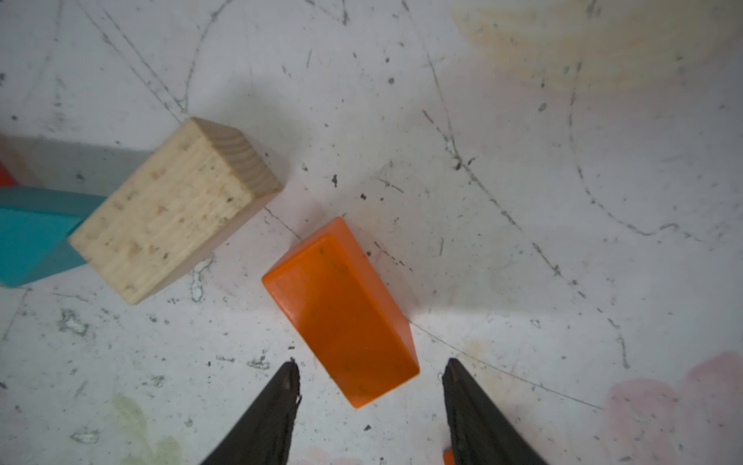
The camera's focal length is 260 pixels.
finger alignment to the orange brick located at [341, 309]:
Left 1.0 cm and up 2.4 cm.
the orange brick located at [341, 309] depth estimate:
9.0 cm.
